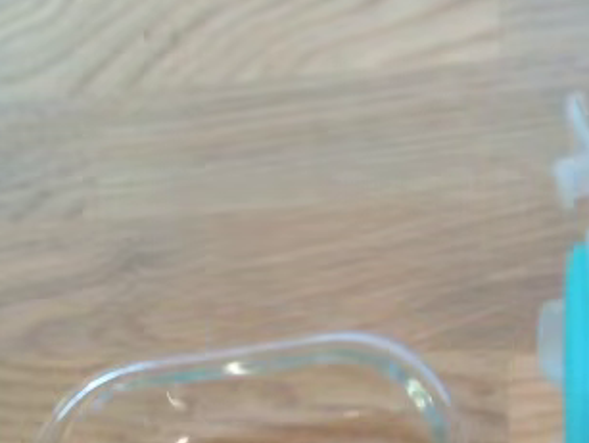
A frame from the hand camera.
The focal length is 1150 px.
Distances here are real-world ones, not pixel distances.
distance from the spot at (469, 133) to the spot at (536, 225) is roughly 0.039 metres
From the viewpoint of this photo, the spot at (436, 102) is 0.389 metres away.
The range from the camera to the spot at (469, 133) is 0.383 metres.
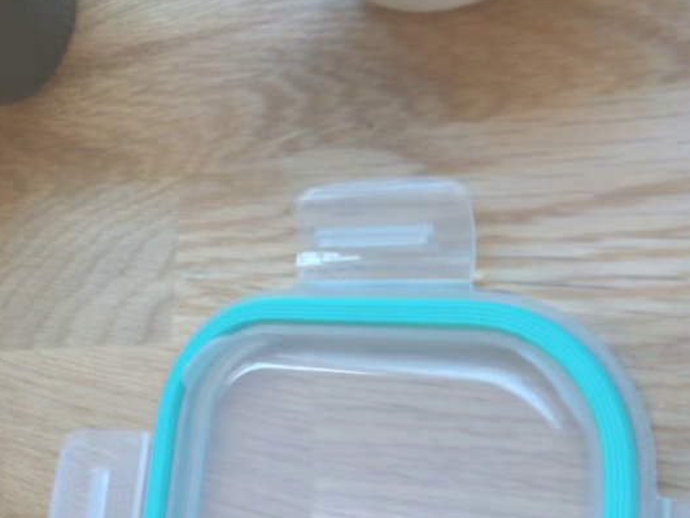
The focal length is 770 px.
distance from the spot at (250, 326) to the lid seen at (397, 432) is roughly 0.049 metres
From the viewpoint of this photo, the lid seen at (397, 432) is 0.186 metres away.
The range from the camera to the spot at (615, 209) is 0.171 metres.
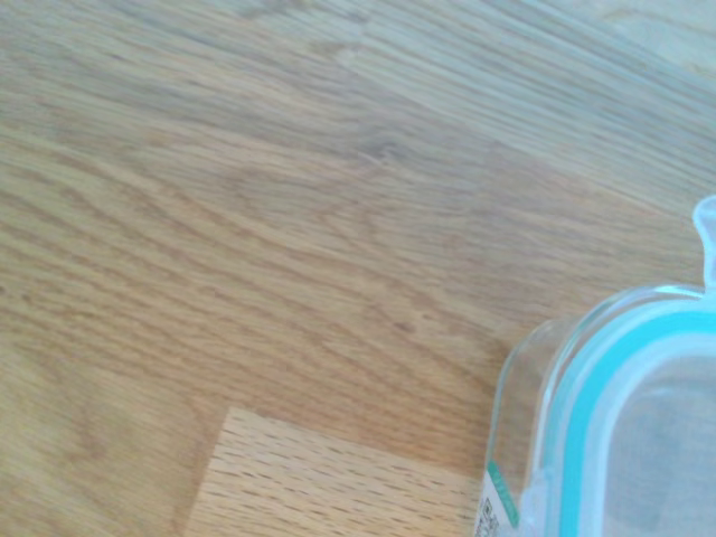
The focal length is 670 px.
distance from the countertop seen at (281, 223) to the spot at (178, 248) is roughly 0.029 metres
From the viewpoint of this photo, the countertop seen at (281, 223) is 0.188 metres away.
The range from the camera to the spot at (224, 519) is 0.183 metres.
